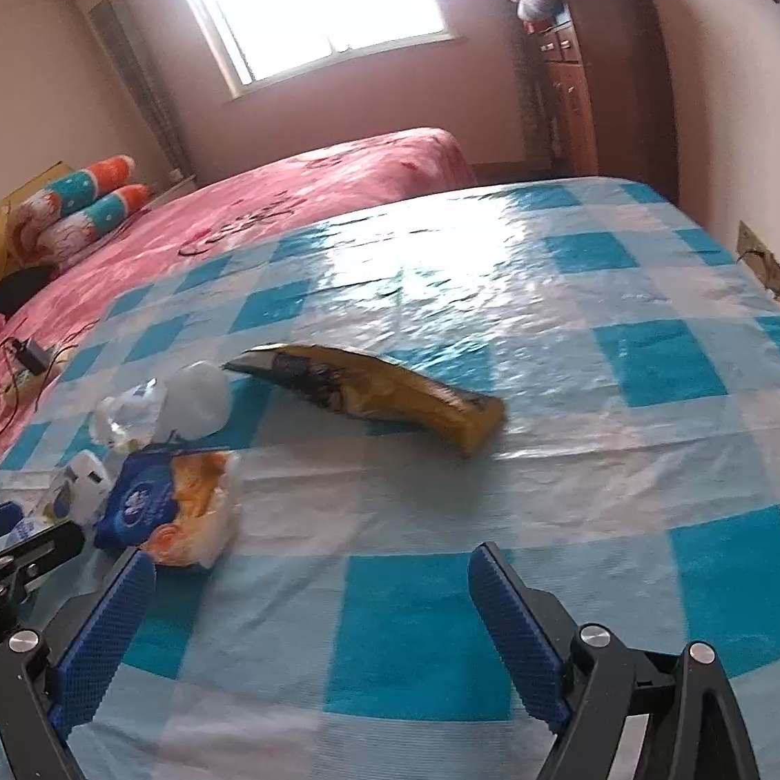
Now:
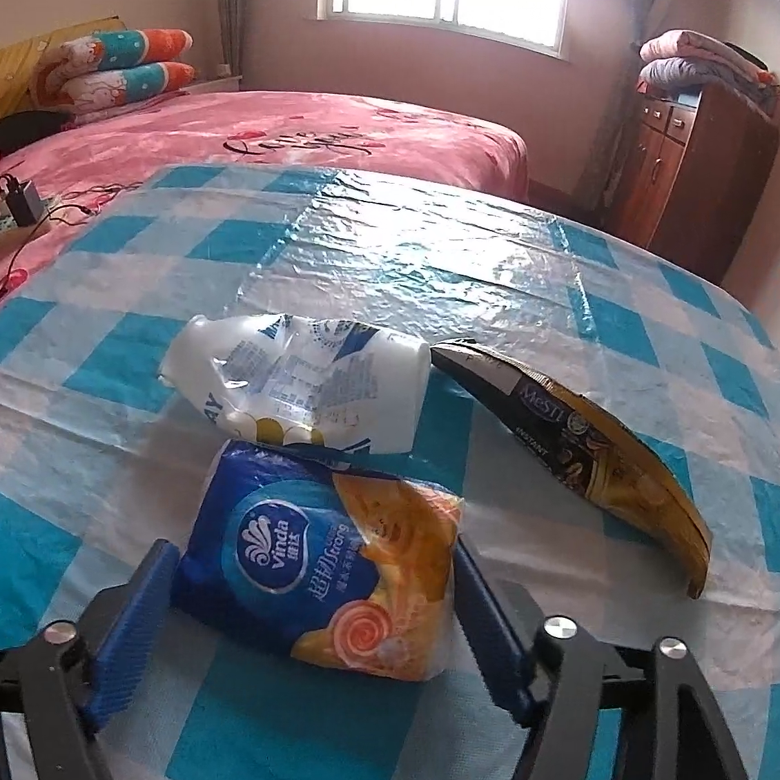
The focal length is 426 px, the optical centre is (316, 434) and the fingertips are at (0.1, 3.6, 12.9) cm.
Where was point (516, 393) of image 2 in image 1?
[275, 366]
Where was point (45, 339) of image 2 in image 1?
[46, 444]
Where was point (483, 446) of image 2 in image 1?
[274, 410]
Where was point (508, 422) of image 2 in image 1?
[290, 388]
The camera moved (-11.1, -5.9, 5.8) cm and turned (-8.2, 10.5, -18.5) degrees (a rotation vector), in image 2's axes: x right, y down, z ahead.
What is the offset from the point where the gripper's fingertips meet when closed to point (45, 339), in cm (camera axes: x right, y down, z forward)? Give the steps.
Match in image 1: (46, 444)
Lens distortion: too large to triangulate
Depth by eye ≈ 18.6 cm
Right of the camera ≈ -14.2 cm
Down from the camera ≈ -5.0 cm
Offset = (right, down, depth) - fingertips = (-14.2, -5.0, 18.6) - (0.1, 3.6, 12.9) = (-14.3, -8.6, 5.7) cm
Between the fingers? no
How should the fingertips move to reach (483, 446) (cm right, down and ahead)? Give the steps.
Match in image 1: (274, 410)
Lens distortion: small
Corrected for the turn = (274, 410) rotated by (8.2, -10.5, 18.5) degrees = (213, 321)
Disparity in x = 213 - 483 = -270 px
Pixels from centre = 213 - 316 = -103 px
Depth = (focal length × move right - pixels from centre × move ahead) / disparity = (426 × (-11.1) - (-103) × 5.8) / (-270) = (-4728.6 - (-597.4)) / (-270) = -4131.2 / (-270) = 15.3 cm
Right of the camera ≈ 6.4 cm
Down from the camera ≈ 0.4 cm
Offset = (right, down, depth) - fingertips = (6.4, 0.4, 15.3) - (0.1, 3.6, 12.9) = (6.3, -3.2, 2.4) cm
Between the fingers? no
